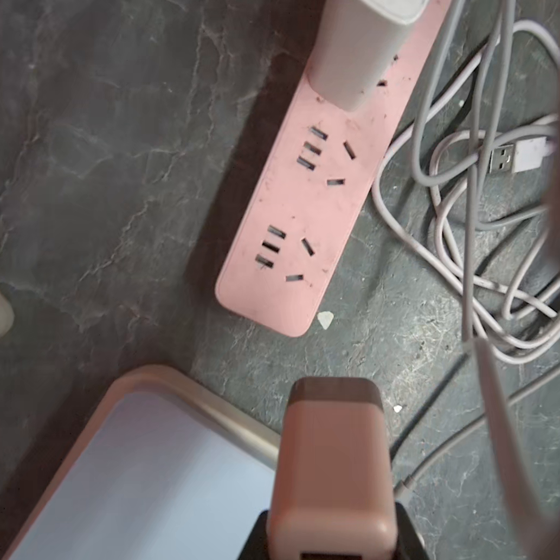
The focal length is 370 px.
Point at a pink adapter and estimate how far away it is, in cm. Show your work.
Location: (333, 490)
Opposite edges: (269, 511), (396, 511)
Span in pixels = 396 - 269 = 127 px
Actual span ≈ 2.5 cm
Depth = focal length × actual span / span in pixels = 370 × 2.5 / 127 = 7.3 cm
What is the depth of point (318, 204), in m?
0.156
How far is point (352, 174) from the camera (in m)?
0.157
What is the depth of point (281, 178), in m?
0.153
